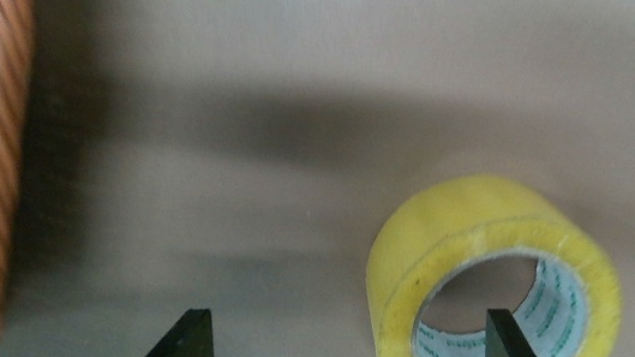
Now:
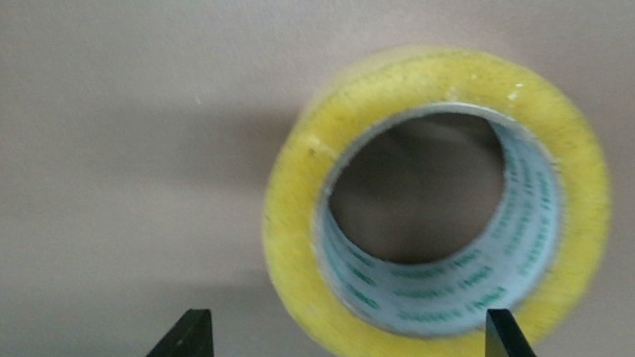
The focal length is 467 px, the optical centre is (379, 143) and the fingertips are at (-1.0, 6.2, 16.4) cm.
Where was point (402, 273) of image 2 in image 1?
[455, 343]
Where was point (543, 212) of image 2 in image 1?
[571, 313]
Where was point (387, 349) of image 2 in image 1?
out of view
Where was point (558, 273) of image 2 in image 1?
out of view
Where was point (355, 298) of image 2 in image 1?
out of view
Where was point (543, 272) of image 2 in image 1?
out of view
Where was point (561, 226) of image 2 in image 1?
[585, 328]
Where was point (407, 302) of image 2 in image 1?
out of view
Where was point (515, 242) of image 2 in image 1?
[546, 328]
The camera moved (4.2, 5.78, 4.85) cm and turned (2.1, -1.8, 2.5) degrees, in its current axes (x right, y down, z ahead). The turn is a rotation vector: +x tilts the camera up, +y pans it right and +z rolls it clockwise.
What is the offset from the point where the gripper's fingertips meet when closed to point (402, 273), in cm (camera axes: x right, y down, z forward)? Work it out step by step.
Match in image 1: (455, 343)
Lens distortion: small
Corrected for the turn = (455, 343) rotated by (-2.1, 1.8, -2.5) degrees = (481, 361)
Parallax in y = 361 - 273 = 88 px
Pixels from centre = 361 - 143 = 218 px
Depth = (focal length × move down - pixels from centre × move ahead) / parallax = (467 × 5.78 - 218 × 4.85) / 88 = (2699.26 - 1057.3) / 88 = 1641.96 / 88 = 18.7 cm
Right of the camera = (x - centre x) × depth / focal length = (402 - 379) × 18.7 / 467 = 0.9 cm
Down from the camera = (y - centre y) × depth / focal length = (273 - 143) × 18.7 / 467 = 5.2 cm
Offset = (right, down, depth) - fingertips = (0.9, 5.2, 18.7) - (-1.0, 6.2, 16.4) = (1.9, -1.0, 2.3) cm
Between the fingers? no
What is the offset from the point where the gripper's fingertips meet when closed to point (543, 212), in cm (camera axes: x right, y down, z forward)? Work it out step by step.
Match in image 1: (571, 313)
Lens distortion: small
Corrected for the turn = (571, 313) rotated by (-2.1, 1.8, -2.5) degrees = (599, 326)
Parallax in y = 326 - 212 = 114 px
Pixels from centre = 326 - 143 = 183 px
Depth = (focal length × move down - pixels from centre × move ahead) / parallax = (467 × 5.78 - 183 × 4.85) / 114 = (2699.26 - 887.55) / 114 = 1811.71 / 114 = 15.9 cm
Right of the camera = (x - centre x) × depth / focal length = (543 - 379) × 15.9 / 467 = 5.6 cm
Down from the camera = (y - centre y) × depth / focal length = (212 - 143) × 15.9 / 467 = 2.3 cm
Offset = (right, down, depth) - fingertips = (5.6, 2.3, 15.9) - (-1.0, 6.2, 16.4) = (6.6, -3.9, -0.5) cm
Between the fingers? no
